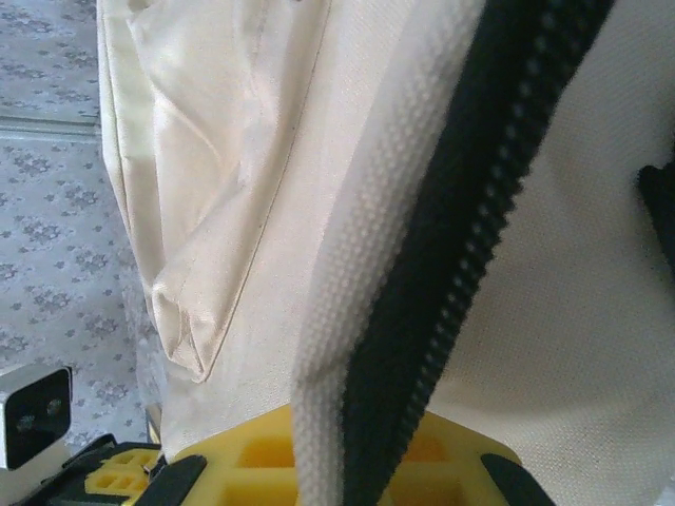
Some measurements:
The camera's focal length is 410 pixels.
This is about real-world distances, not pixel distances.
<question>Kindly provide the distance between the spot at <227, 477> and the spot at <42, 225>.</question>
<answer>A straight line from the spot at <227, 477> to the spot at <42, 225> would be 78.5 centimetres long.</answer>
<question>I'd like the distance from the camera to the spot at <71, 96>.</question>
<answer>Along the camera's viewing axis, the spot at <71, 96> is 64.1 centimetres out.</answer>
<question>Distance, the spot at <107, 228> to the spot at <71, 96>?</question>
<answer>distance from the spot at <107, 228> to the spot at <71, 96> is roughly 22.3 centimetres</answer>
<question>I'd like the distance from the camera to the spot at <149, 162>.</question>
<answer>From where the picture was taken, the spot at <149, 162> is about 29.1 centimetres away.</answer>
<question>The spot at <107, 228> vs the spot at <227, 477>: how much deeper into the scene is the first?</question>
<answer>Behind the spot at <227, 477>, at a greater camera distance, sits the spot at <107, 228>, by 67.8 centimetres.</answer>
